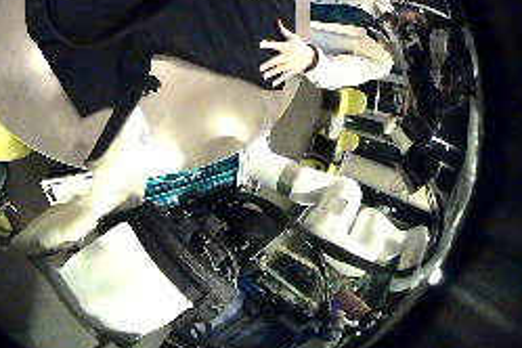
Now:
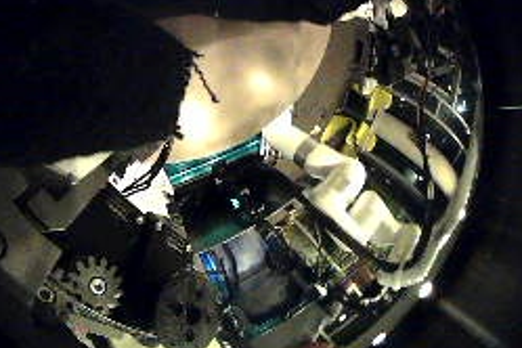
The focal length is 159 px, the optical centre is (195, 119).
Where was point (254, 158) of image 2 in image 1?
[230, 189]
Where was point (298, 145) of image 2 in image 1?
[282, 171]
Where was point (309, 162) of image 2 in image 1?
[295, 190]
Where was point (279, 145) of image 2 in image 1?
[259, 173]
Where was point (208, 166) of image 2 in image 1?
[176, 195]
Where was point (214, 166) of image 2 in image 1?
[182, 197]
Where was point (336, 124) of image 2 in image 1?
hidden
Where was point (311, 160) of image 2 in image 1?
[297, 187]
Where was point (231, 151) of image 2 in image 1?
[205, 179]
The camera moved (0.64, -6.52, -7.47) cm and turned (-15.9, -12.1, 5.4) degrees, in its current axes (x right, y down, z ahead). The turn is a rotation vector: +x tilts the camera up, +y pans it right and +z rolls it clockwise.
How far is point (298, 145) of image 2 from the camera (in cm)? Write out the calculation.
In image 1: (282, 171)
Lens distortion: too large to triangulate
Depth by eye ≈ 39.7 cm
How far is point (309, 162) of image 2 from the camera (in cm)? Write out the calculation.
In image 1: (295, 190)
Lens distortion: too large to triangulate
Depth by eye ≈ 35.9 cm
